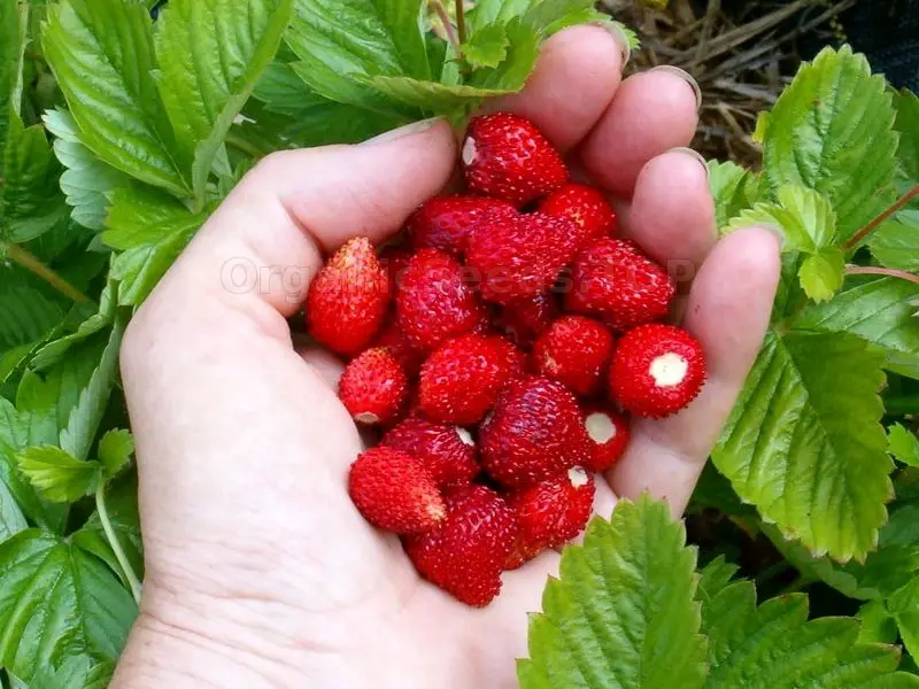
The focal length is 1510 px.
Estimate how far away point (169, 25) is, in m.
0.295
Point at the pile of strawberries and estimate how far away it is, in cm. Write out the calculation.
Pixel: (499, 361)
Opposite edges: (454, 595), (543, 137)
Size in pixels = √((543 − 454)² + (595 − 137)²) = 467 px
True size ≈ 9.3 cm
Distance from the camera = focal length × true size ÷ size in pixels = 1510 × 9.3 ÷ 467 = 30.1 cm
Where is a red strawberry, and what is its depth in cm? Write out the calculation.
Pixel: (466, 546)
Opposite edges: (447, 591), (493, 490)
Size in pixels = √((493 − 447)² + (591 − 490)²) = 111 px
True size ≈ 2.1 cm
Distance from the camera = focal length × true size ÷ size in pixels = 1510 × 2.1 ÷ 111 = 28.6 cm
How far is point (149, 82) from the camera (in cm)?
30.4
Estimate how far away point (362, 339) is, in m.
0.305
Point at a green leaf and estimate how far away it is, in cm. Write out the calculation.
Pixel: (813, 441)
Opposite edges: (800, 333), (827, 551)
Size in pixels = √((827 − 800)² + (551 − 333)²) = 220 px
True size ≈ 4.3 cm
Distance from the camera = focal length × true size ÷ size in pixels = 1510 × 4.3 ÷ 220 = 29.5 cm
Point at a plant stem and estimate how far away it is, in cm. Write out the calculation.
Pixel: (116, 543)
Opposite edges: (95, 490), (139, 603)
Size in pixels = √((139 − 95)² + (603 − 490)²) = 121 px
True size ≈ 2.3 cm
Distance from the camera = focal length × true size ÷ size in pixels = 1510 × 2.3 ÷ 121 = 28.7 cm
